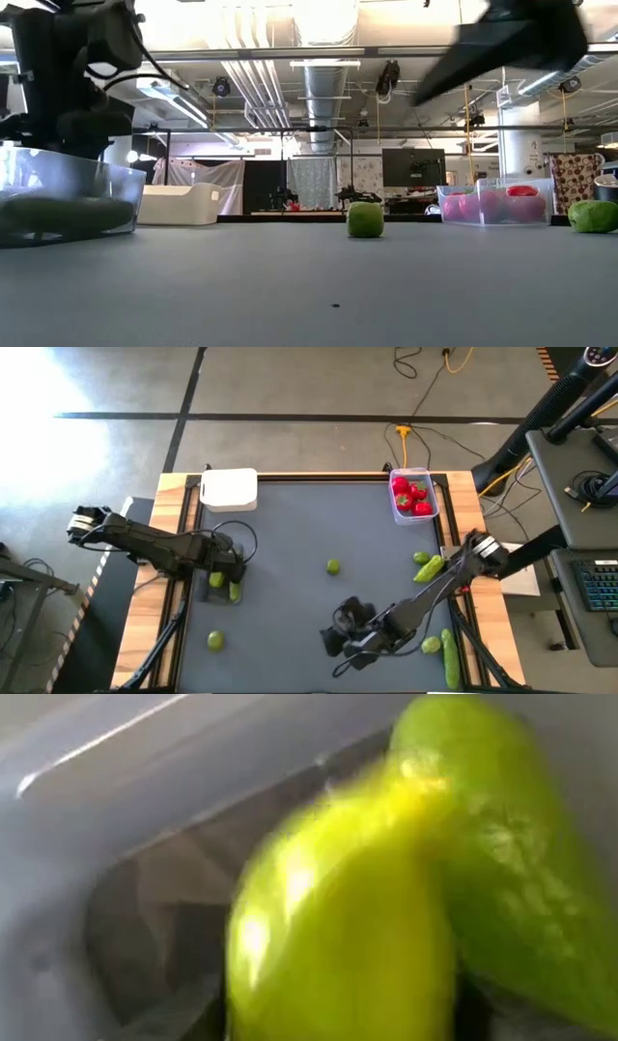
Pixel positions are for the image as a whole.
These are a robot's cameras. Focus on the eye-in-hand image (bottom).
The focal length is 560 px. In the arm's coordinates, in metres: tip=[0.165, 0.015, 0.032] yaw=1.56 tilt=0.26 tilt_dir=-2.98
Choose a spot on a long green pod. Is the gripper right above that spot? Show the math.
Long green pod: pixel (337, 1014)
Spot straight below the gripper: (343, 997)
Error right in the picture ≈ -0.001 m
Error up in the picture ≈ 0.003 m
Picture right, in the arm's axes = (cos(yaw), sin(yaw)) = (cos(1.56), sin(1.56)) = (0.011, 1.000)
Picture up, in the arm's axes = (-sin(yaw), cos(yaw)) = (-1.000, 0.011)
Move = error right × picture right + error up × picture up = -0.001 × (0.011, 1.000) + 0.003 × (-1.000, 0.011) = (-0.003, -0.001) m
Target = tip + move = (0.165, 0.015) + (-0.003, -0.001) = (0.162, 0.014) m
Length of the move = √((-0.003)² + (-0.001)²) = 0.003 m
Lined up (within 0.02 m)? 0.003 < 0.02, so yes
